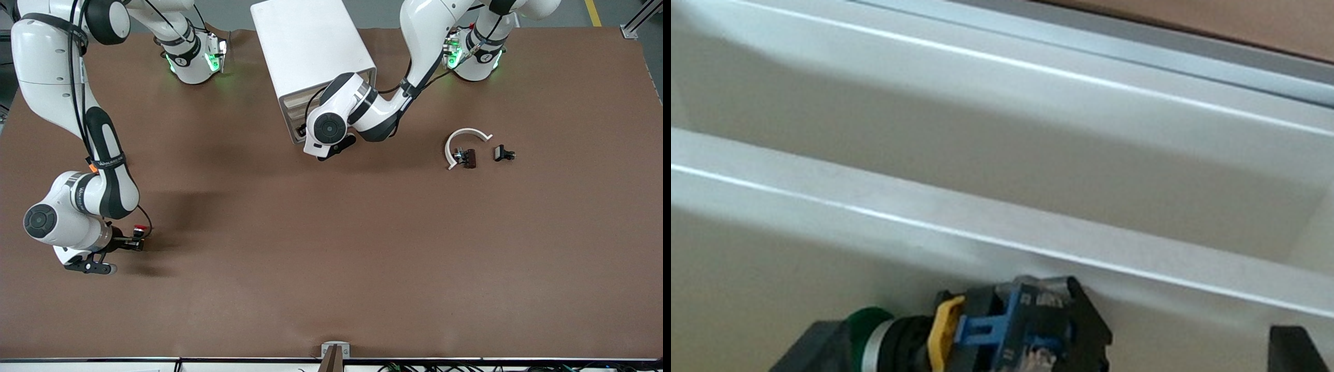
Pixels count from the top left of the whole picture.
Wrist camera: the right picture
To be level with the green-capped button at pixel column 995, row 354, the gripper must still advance 2.4 cm.
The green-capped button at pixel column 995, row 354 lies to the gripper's left.
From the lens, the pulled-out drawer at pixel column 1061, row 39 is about 23.2 cm away.
